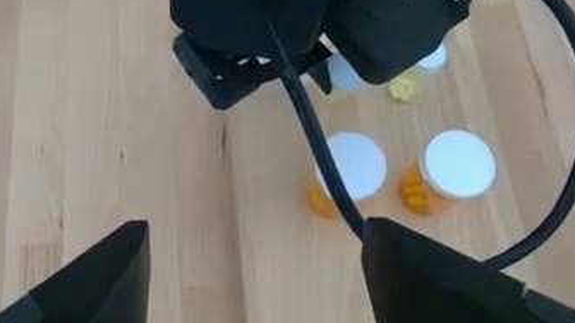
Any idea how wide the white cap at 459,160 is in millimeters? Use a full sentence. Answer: The real-world width of the white cap at 459,160 is close to 44 mm.
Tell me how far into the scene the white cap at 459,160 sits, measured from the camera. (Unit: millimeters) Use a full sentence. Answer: Seen from the camera, the white cap at 459,160 lies at a depth of 355 mm.
